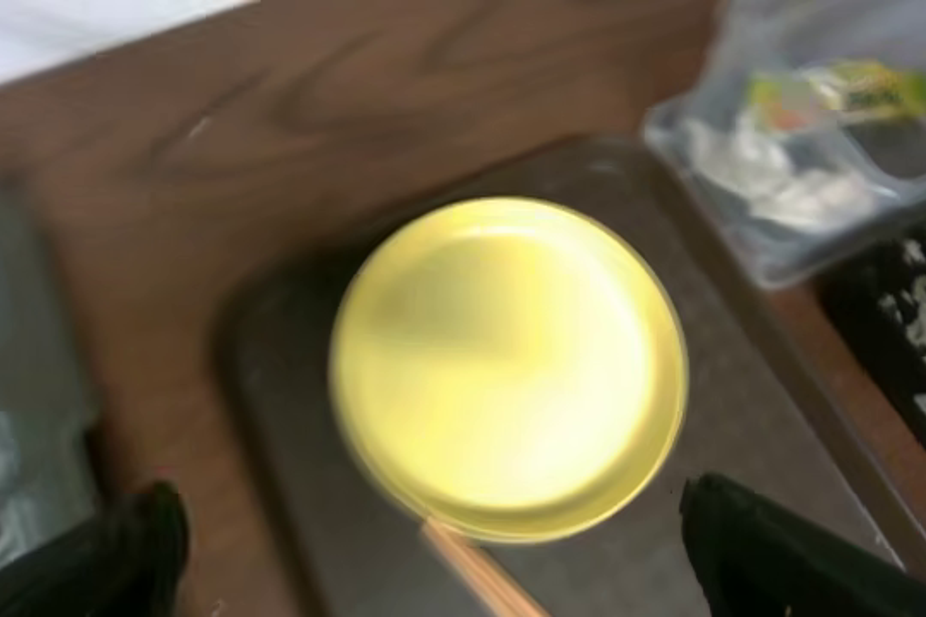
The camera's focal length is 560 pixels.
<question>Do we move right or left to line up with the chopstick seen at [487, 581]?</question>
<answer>Right.</answer>
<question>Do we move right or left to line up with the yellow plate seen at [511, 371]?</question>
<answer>Right.</answer>
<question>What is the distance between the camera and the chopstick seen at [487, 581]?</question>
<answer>27.9 cm.</answer>
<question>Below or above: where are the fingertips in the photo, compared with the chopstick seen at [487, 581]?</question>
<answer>Above.</answer>
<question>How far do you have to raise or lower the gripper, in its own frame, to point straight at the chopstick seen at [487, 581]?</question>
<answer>Down: 17.3 cm.</answer>
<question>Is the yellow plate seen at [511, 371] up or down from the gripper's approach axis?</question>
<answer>Down.</answer>
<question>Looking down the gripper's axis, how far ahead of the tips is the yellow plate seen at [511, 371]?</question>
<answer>19.6 cm.</answer>
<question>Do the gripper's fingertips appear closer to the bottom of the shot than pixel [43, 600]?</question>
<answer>No.</answer>
